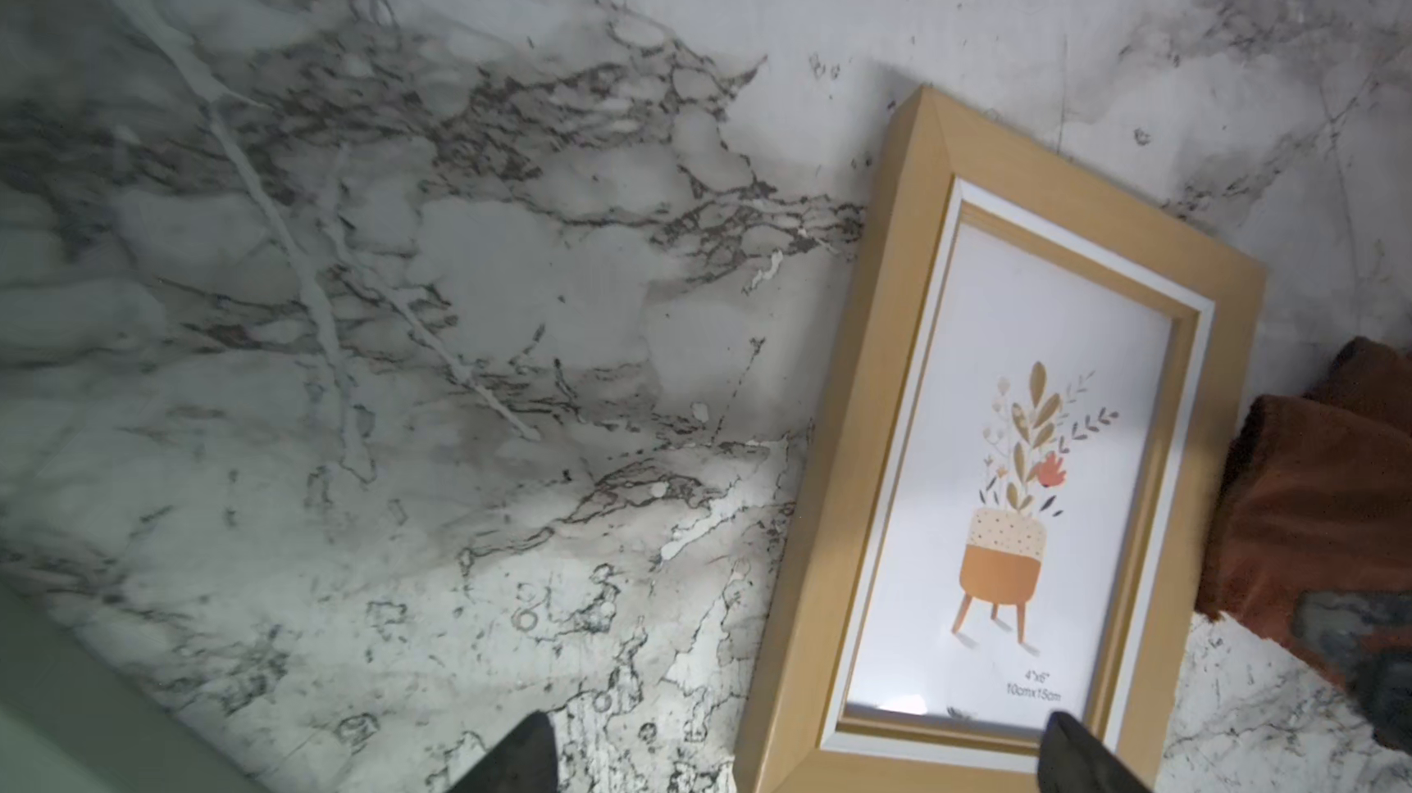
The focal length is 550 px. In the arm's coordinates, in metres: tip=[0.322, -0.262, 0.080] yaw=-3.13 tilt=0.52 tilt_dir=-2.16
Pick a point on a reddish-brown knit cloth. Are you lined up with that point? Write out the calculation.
Reddish-brown knit cloth: at (1388, 482)
Spot straight below the gripper: (707, 598)
Error right in the picture ≈ 0.222 m
Error up in the picture ≈ 0.027 m
Picture right, in the arm's axes = (cos(yaw), sin(yaw)) = (cos(-3.13), sin(-3.13)) = (-1.000, -0.012)
Picture up, in the arm's axes = (-sin(yaw), cos(yaw)) = (0.012, -1.000)
Move = error right * picture right + error up * picture up = 0.222 * (-1.000, -0.012) + 0.027 * (0.012, -1.000) = (-0.222, -0.030) m
New position = tip + move = (0.322, -0.262) + (-0.222, -0.030) = (0.100, -0.292) m
Length of the move = sqrt((-0.222)^2 + (-0.030)^2) = 0.224 m
Lined up (within 0.02 m)? 0.224 >= 0.02, so no
